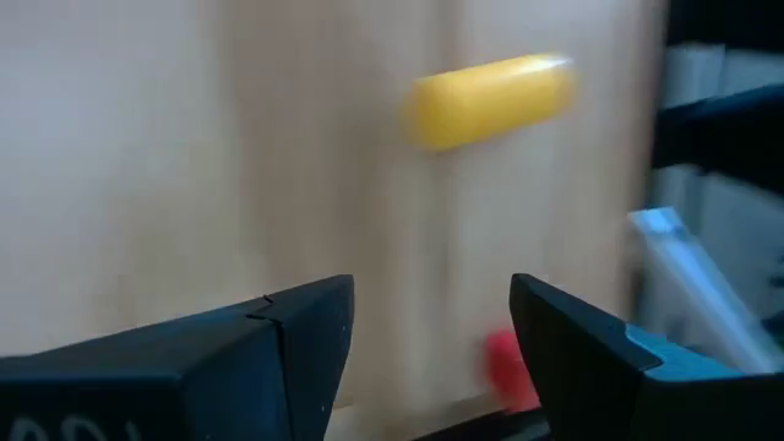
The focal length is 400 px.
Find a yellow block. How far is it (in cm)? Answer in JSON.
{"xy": [483, 99], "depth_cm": 15.8}
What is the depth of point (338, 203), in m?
0.166
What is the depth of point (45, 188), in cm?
12.7
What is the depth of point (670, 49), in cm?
22.8
